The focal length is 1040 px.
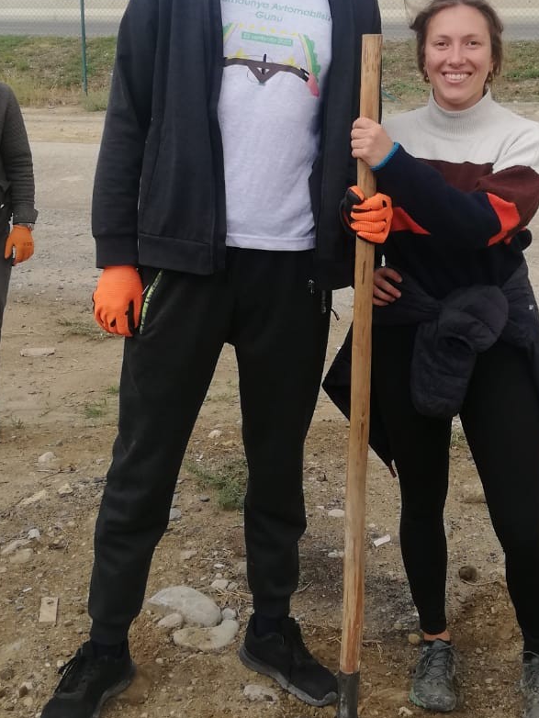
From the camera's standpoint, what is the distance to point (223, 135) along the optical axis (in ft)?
8.14

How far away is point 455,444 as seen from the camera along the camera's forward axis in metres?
4.35

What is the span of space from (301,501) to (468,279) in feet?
2.74

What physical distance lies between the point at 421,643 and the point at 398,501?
2.68ft

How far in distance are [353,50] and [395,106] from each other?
40.6ft

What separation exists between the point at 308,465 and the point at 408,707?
57.2 inches

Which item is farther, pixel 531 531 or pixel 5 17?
pixel 5 17

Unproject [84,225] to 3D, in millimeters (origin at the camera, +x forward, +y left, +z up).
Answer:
(8431, 1486, 1080)

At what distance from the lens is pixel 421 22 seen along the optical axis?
255cm

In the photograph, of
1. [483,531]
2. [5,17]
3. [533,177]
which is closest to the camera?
[533,177]

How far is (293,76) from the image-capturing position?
8.08 ft

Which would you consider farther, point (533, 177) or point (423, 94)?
point (423, 94)

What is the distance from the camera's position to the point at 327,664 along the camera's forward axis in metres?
3.11

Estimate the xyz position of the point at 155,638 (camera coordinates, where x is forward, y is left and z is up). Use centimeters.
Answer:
(321, 32, -80)

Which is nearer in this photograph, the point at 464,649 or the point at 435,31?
the point at 435,31

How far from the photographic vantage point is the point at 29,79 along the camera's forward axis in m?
19.1

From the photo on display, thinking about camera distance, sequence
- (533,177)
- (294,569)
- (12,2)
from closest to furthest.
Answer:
(533,177) < (294,569) < (12,2)

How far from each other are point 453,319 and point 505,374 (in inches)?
7.9

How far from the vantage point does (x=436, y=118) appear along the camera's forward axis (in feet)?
8.37

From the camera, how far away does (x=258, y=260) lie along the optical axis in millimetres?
2554

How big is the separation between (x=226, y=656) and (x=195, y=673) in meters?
0.11

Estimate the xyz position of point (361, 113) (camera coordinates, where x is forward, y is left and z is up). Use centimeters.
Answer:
(237, -21, 57)

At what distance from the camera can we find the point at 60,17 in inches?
1518
